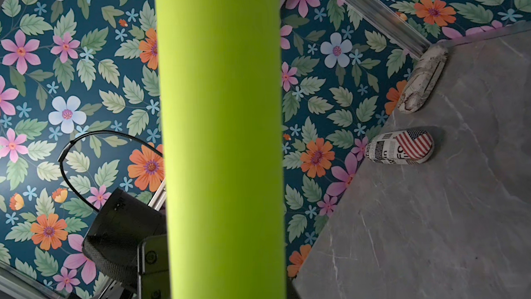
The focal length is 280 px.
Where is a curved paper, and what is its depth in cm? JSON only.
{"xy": [219, 94], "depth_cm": 5.1}
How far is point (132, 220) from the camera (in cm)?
25.5
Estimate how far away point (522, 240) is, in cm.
34.2
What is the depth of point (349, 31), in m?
0.757
